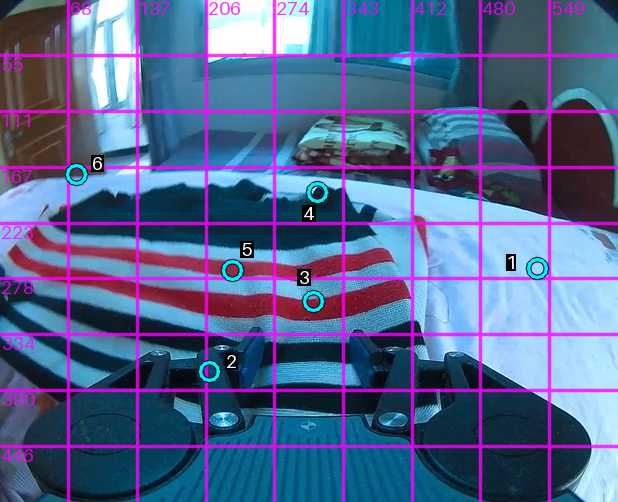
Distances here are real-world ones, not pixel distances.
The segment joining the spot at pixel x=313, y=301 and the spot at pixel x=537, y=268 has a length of 0.249 m.
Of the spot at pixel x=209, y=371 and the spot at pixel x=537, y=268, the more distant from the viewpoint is the spot at pixel x=537, y=268.
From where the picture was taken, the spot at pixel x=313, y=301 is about 0.186 m away.
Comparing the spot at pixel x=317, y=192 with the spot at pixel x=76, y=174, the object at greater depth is the spot at pixel x=76, y=174.
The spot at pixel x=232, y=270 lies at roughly 0.198 m from the camera.
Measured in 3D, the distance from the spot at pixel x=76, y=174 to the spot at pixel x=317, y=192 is 2.385 m.
